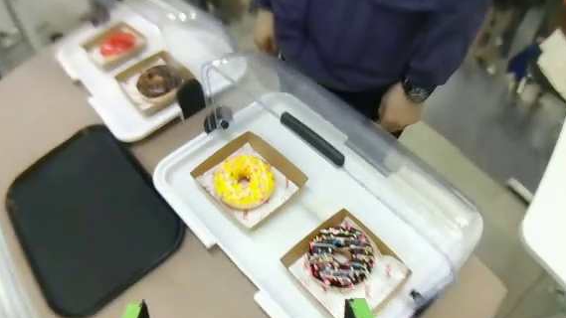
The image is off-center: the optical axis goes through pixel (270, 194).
> Estimate the offset from the camera to the yellow donut in millimeters, expressed along x right, y down, z forward.
(-41, -27, 571)
